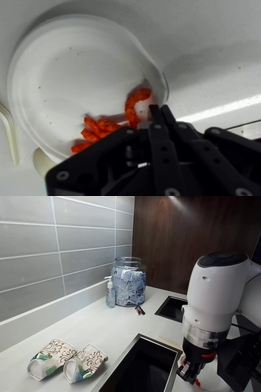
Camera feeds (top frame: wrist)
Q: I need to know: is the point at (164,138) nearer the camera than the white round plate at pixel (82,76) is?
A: Yes.
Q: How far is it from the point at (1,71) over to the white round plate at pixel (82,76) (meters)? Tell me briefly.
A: The point at (1,71) and the white round plate at pixel (82,76) are 0.083 meters apart.
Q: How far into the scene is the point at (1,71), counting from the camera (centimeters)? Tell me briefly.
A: Seen from the camera, the point at (1,71) lies at a depth of 18.7 centimeters.
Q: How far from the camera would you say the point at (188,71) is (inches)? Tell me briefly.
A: The camera is separated from the point at (188,71) by 6.8 inches.
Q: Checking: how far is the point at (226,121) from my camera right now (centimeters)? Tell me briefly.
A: From the lens, the point at (226,121) is about 18.5 centimeters away.
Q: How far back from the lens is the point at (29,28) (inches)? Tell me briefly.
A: The point at (29,28) lies at roughly 6.7 inches from the camera.
